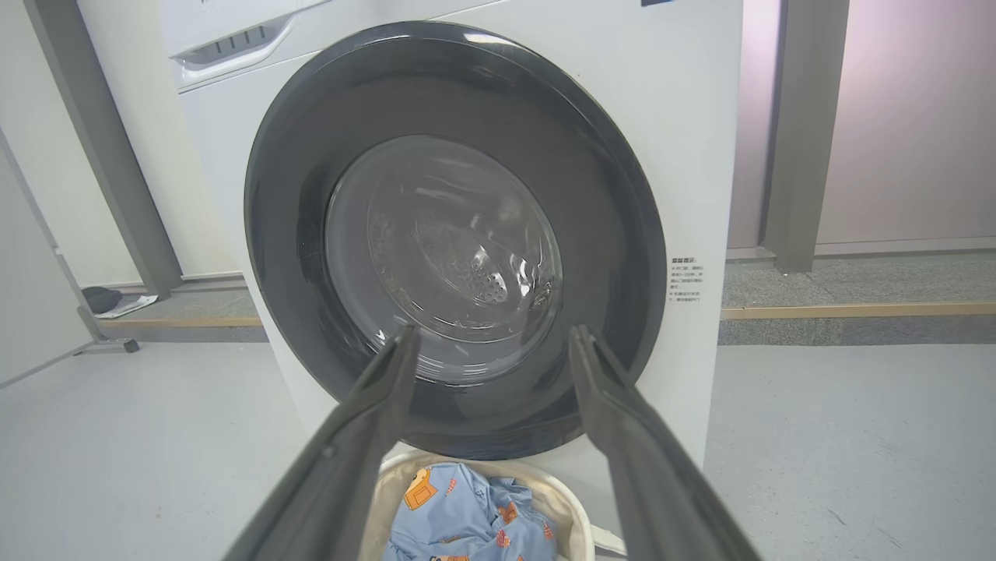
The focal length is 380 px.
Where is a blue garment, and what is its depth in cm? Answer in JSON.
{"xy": [468, 519], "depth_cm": 42.9}
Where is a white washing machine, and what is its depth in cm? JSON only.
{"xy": [464, 150], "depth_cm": 39.4}
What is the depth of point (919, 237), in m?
1.10
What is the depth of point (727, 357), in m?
0.99
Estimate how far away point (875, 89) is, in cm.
101.1
